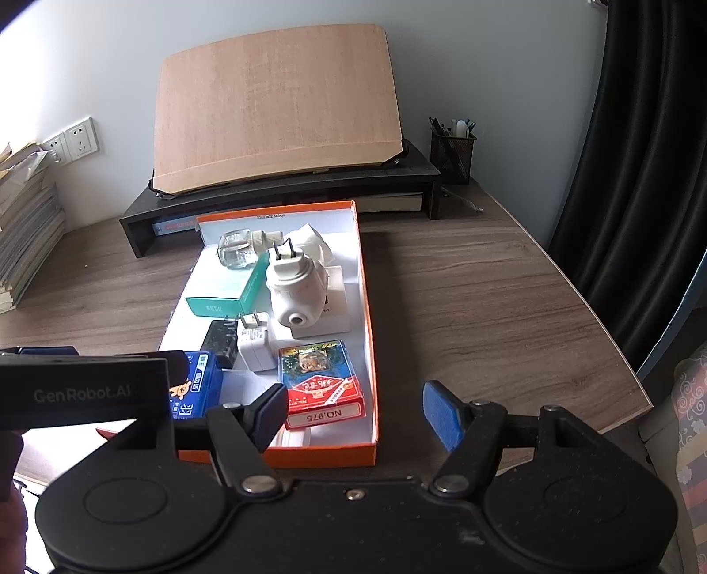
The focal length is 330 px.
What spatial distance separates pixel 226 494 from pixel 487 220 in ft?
1.703

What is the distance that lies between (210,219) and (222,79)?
0.776 feet

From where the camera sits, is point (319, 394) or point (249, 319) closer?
point (319, 394)

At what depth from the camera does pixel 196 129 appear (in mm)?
410

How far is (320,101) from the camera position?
0.421 meters

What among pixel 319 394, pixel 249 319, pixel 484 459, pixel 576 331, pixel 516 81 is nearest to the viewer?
pixel 484 459

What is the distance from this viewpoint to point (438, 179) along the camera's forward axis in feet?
1.416

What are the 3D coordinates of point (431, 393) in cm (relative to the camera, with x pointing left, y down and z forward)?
(-3.0, 3.2, 12.2)

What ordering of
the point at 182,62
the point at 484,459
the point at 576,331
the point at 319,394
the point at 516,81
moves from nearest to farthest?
the point at 484,459, the point at 319,394, the point at 576,331, the point at 182,62, the point at 516,81

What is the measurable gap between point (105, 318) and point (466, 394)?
1.464 ft

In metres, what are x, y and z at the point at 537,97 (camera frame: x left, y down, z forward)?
(-0.403, -0.463, 0.528)

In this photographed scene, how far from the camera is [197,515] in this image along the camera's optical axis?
0.044 meters

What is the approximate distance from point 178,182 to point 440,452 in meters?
0.472

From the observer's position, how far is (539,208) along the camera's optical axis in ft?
2.398

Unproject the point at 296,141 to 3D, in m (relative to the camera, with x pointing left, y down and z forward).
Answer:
(0.082, -0.243, 0.430)

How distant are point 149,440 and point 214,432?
0.021 meters

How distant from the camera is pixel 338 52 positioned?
0.404 meters

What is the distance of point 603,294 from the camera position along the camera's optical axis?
0.604 meters

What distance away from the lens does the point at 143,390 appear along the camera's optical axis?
0.085 metres

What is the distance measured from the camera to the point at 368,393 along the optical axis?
273 millimetres

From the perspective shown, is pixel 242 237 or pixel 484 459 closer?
pixel 484 459

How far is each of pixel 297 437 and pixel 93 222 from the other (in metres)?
0.743

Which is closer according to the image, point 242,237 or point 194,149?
point 242,237
